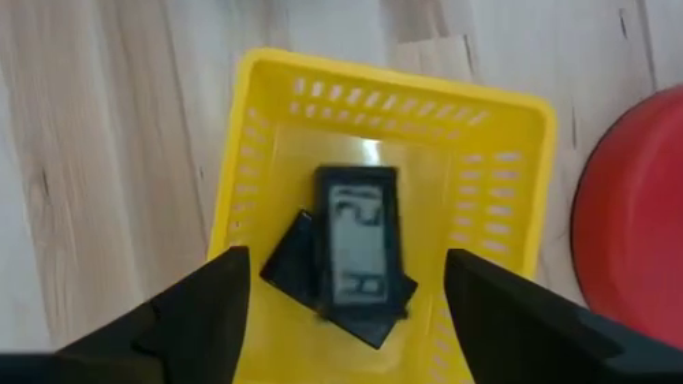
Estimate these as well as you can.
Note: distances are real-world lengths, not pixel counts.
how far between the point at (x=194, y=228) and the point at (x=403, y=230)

3.8 in

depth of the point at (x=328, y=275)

7.0 in

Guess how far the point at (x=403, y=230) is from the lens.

8.2 in

